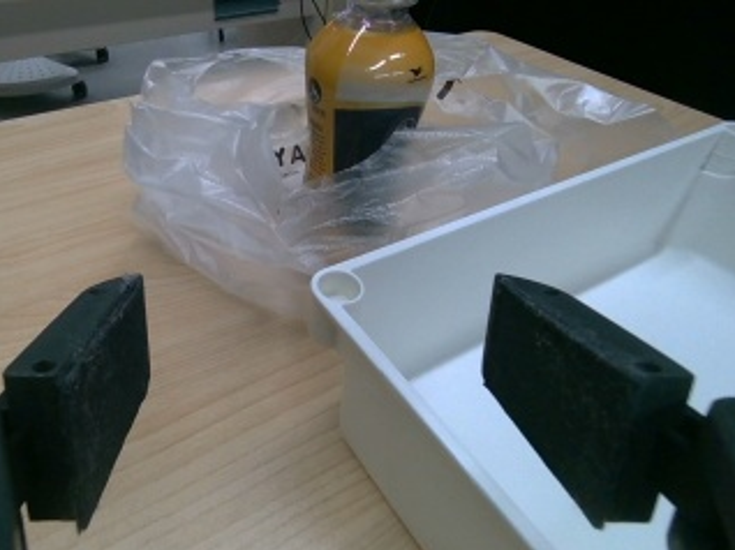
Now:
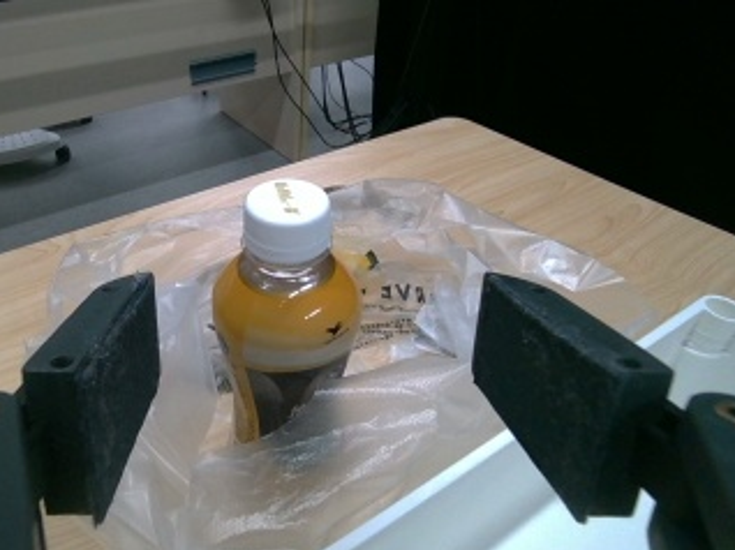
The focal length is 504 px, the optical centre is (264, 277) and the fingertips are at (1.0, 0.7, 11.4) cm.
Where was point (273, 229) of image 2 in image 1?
out of view
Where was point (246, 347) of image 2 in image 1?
[338, 85]
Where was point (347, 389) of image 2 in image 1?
[421, 132]
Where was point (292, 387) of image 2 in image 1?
[373, 126]
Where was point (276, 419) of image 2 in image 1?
[352, 158]
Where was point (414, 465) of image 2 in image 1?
[477, 191]
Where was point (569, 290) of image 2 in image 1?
[601, 124]
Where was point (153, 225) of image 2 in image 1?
[224, 55]
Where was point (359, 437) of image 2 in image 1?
[429, 168]
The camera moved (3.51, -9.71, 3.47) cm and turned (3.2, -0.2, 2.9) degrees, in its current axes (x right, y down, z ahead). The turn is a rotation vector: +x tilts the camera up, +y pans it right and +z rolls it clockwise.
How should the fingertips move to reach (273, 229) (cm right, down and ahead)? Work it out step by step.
In image 1: out of view, so can't triangulate
Depth by eye ~ 16.2 cm
Right of the camera = (x - centre x) * depth / focal length = (273 - 264) * 16.2 / 504 = 0.3 cm
Down from the camera = (y - centre y) * depth / focal length = (229 - 277) * 16.2 / 504 = -1.5 cm
Offset = (right, down, depth) - fingertips = (0.3, -1.5, 16.2) - (1.0, 0.7, 11.4) = (-0.7, -2.2, 4.8) cm
Would closing now pinch that exact spot? no
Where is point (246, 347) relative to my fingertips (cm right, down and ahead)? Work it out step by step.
In image 1: (338, 85)
Lens distortion: small
Without the rotation = (338, 85) rotated by (-3.2, 0.2, -2.9) degrees = (329, 113)
Disparity in y = 113 - 347 = -234 px
Pixels from centre = 113 - 277 = -164 px
Depth = (focal length * move down - pixels from centre * move ahead) / disparity = (504 * (-9.71) - (-164) * 3.47) / (-234) = (-4893.84 - (-569.08)) / (-234) = -4324.76 / (-234) = 18.5 cm
Right of the camera = (x - centre x) * depth / focal length = (246 - 264) * 18.5 / 504 = -0.7 cm
Down from the camera = (y - centre y) * depth / focal length = (347 - 277) * 18.5 / 504 = 2.6 cm
Offset = (right, down, depth) - fingertips = (-0.7, 2.6, 18.5) - (1.0, 0.7, 11.4) = (-1.7, 1.9, 7.1) cm
Would closing now pinch that exact spot? no
